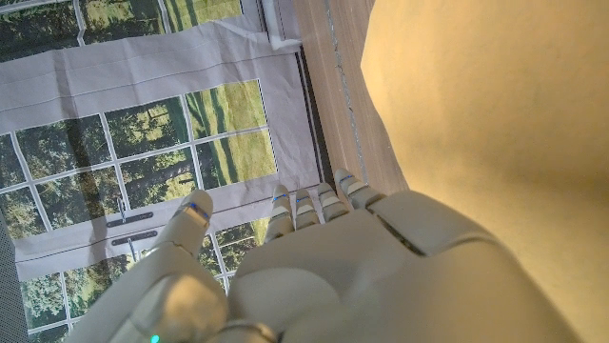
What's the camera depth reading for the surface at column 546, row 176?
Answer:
0.089m
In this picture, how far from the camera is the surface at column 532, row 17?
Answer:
0.081m
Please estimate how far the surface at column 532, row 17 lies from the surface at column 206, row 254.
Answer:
0.614m
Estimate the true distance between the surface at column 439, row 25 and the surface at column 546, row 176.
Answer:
0.089m
